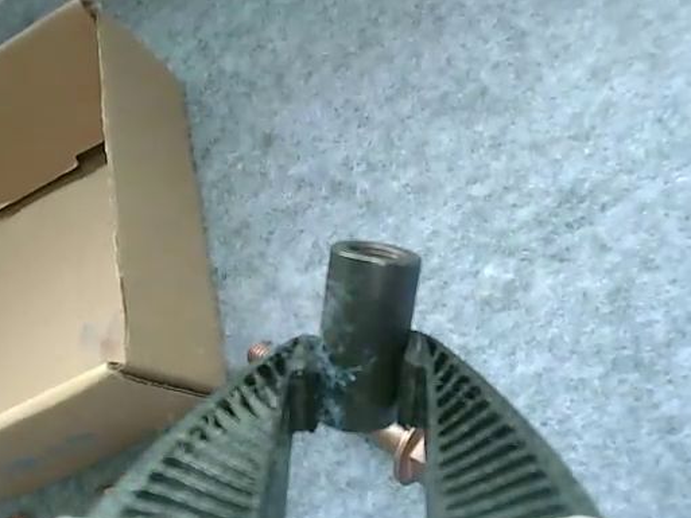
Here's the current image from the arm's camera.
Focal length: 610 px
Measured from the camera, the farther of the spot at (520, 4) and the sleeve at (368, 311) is the spot at (520, 4).
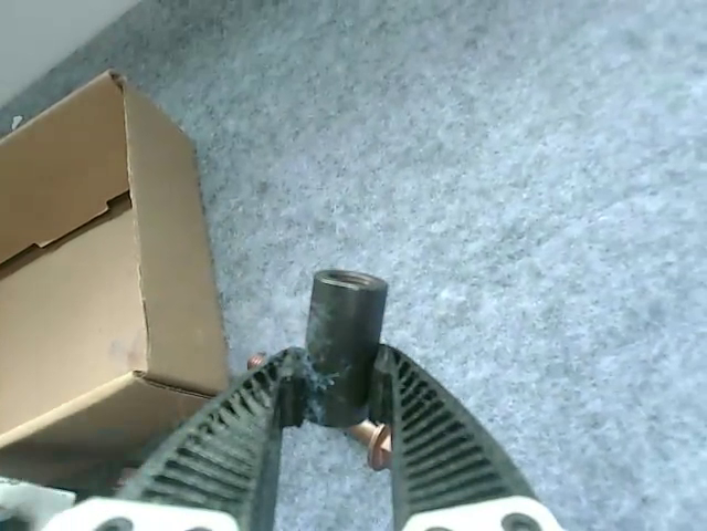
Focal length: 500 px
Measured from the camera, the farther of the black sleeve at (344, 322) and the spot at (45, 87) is the spot at (45, 87).
